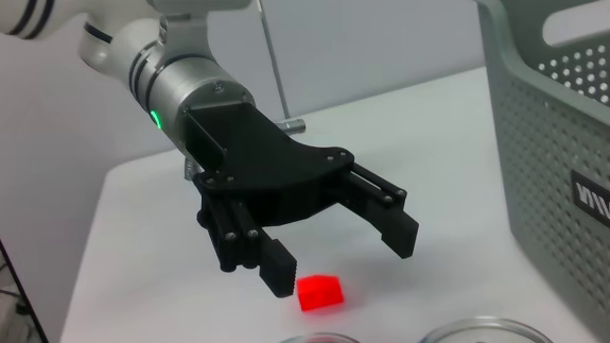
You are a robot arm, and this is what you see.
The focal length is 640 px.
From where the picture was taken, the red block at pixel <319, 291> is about 46.7 cm away.
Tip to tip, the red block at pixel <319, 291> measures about 3.3 cm.
